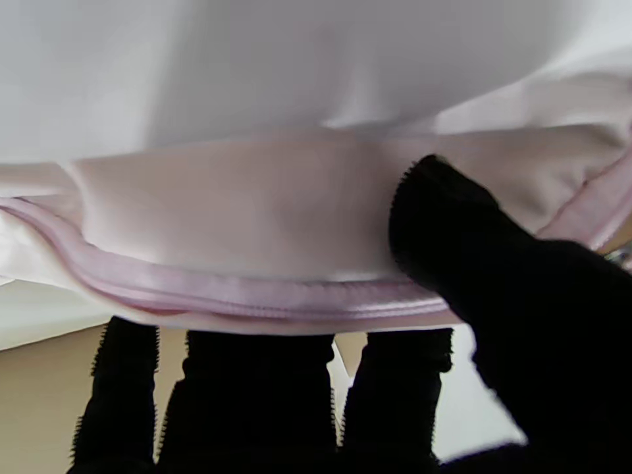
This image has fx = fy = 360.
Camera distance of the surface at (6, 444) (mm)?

Its depth is about 246 mm.

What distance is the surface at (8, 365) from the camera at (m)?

0.259 m from the camera.

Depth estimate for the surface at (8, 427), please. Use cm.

Close to 24.9 cm.

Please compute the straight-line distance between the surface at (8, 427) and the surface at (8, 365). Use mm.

Around 44 mm, point to point.

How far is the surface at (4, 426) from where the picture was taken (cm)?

I'd say 24.8 cm.

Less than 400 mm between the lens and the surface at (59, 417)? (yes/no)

Yes.

